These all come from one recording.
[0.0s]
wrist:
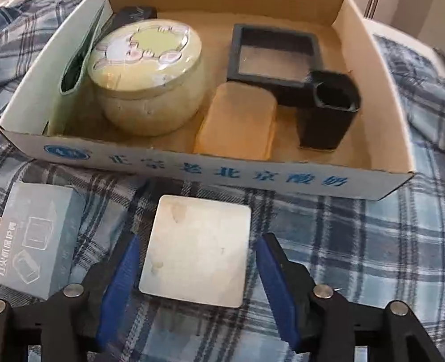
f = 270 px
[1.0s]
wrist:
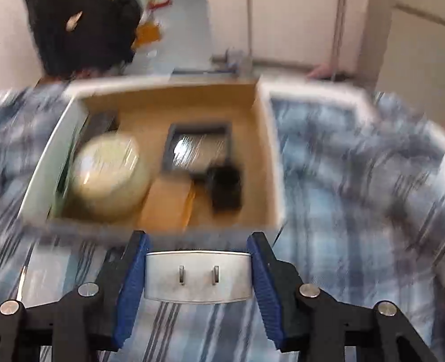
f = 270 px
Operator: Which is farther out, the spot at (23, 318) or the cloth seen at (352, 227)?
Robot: The cloth seen at (352, 227)
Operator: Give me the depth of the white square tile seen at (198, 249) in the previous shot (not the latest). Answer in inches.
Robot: 4.5 inches
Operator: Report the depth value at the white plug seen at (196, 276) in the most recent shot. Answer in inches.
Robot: 3.8 inches
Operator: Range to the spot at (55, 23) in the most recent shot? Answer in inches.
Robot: 41.5 inches
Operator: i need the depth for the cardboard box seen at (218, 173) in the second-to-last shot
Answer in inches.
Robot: 5.3 inches
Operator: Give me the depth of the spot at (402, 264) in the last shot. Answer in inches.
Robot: 8.1 inches
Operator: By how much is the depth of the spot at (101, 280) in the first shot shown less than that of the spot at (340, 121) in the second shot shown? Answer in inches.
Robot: 8.7 inches
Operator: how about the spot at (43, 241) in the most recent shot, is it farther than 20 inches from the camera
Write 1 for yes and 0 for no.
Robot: 0
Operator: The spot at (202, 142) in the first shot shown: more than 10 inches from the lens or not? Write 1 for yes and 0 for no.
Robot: 0
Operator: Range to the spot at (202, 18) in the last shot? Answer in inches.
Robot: 90.2 inches
